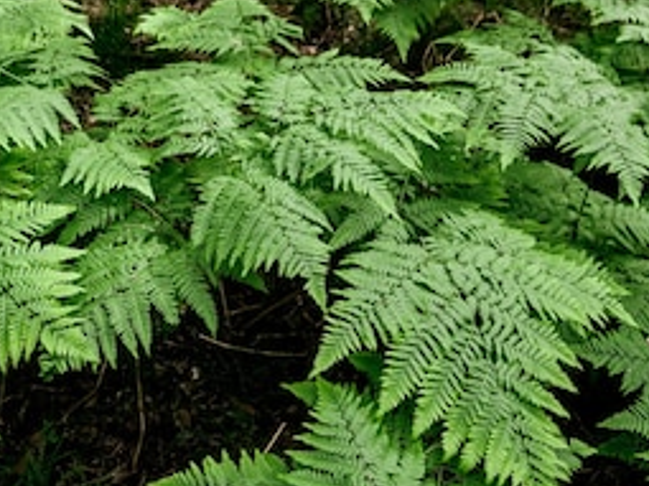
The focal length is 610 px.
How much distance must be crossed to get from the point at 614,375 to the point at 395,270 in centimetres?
116

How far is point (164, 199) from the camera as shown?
7.97ft

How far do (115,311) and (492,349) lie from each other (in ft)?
4.10

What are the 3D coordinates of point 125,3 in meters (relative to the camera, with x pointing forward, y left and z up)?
(4.17, 1.47, 1.76)

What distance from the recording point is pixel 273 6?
4.38 meters

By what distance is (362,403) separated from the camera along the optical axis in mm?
2138

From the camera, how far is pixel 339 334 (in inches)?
78.2

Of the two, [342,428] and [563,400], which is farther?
[563,400]

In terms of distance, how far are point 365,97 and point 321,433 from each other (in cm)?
136

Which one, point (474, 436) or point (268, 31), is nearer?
point (474, 436)

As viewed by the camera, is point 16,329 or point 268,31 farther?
point 268,31

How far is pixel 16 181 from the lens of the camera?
2411mm

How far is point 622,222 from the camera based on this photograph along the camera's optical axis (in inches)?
114

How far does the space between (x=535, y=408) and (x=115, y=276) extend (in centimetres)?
149

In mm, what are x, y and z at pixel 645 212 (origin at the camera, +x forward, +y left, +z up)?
(2960, -1392, 158)

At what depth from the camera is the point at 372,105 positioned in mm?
2540

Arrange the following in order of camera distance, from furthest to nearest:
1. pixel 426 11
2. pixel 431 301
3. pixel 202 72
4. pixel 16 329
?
pixel 426 11, pixel 202 72, pixel 431 301, pixel 16 329

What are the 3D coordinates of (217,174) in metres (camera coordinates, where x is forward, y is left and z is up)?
(2.37, 0.44, 0.28)

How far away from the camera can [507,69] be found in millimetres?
3006

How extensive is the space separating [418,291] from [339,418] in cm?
50

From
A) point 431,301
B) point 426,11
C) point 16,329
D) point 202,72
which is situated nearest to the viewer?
point 16,329

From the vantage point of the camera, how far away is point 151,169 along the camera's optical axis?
250 centimetres

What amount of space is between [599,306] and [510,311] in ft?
0.98
